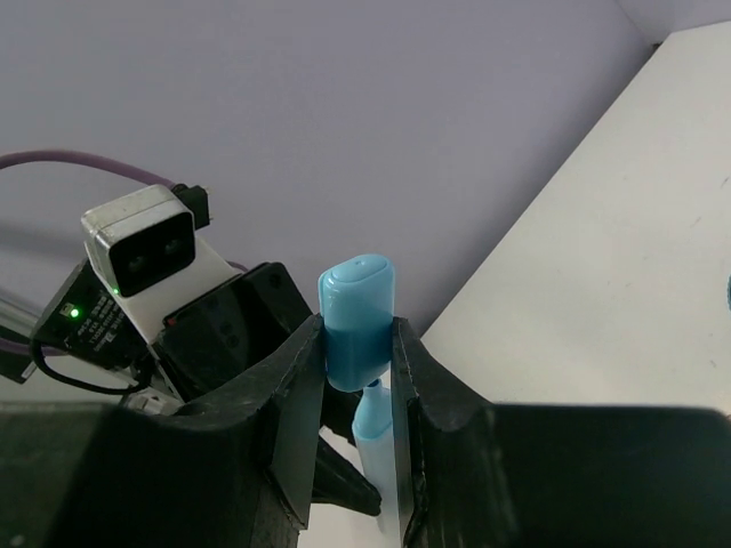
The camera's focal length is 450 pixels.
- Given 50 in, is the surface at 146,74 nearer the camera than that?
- Yep
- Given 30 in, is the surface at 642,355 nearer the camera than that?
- Yep
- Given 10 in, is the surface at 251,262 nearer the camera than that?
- Nope
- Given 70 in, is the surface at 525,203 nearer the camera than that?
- Yep
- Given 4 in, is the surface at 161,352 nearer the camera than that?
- Nope
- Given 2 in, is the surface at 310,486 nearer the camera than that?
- Nope
